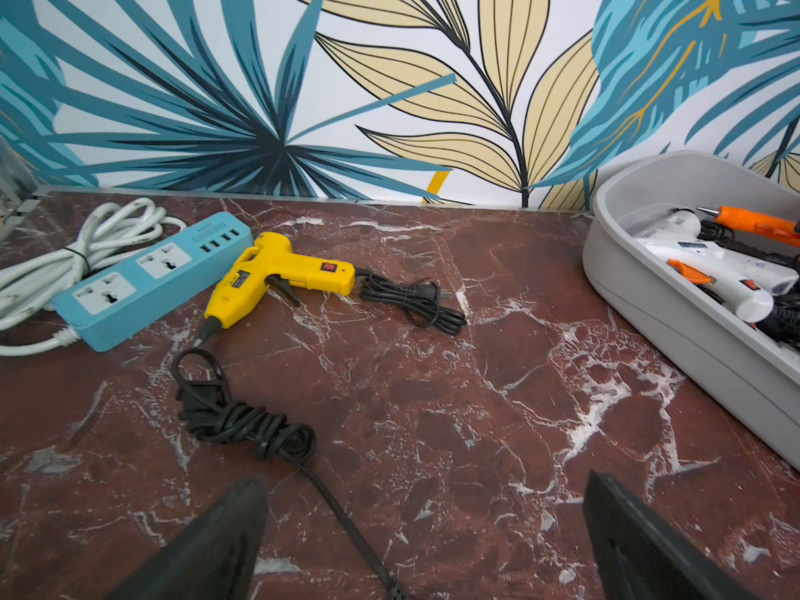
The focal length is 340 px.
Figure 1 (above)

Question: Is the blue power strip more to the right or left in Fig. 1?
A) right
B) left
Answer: B)

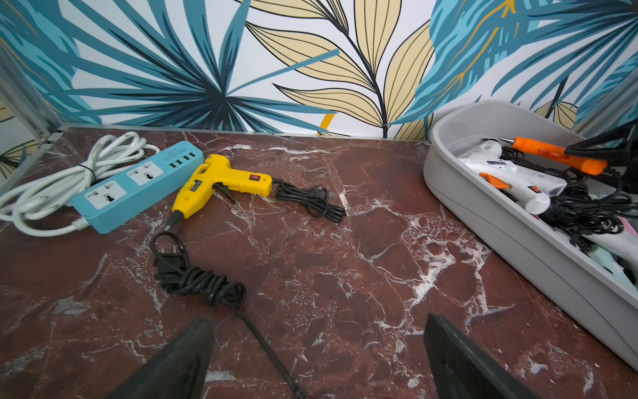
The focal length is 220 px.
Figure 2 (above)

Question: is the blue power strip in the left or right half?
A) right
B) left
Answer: B)

